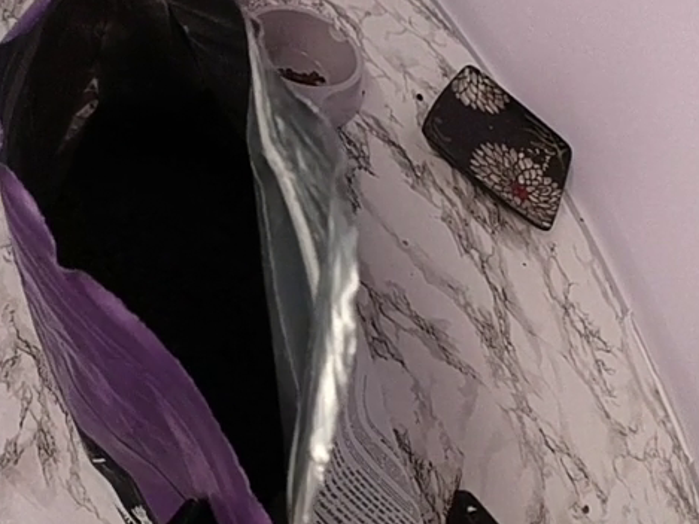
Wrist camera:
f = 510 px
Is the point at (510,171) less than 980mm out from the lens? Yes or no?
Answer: yes
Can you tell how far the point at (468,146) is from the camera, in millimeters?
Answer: I'd estimate 590mm.
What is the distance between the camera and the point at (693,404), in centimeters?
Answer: Depth: 55.6cm.
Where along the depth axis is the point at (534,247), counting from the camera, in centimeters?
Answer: Roughly 57.5cm.
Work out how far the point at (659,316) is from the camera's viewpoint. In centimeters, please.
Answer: Close to 58.9cm.
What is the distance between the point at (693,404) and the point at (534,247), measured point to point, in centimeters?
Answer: roughly 31.3cm
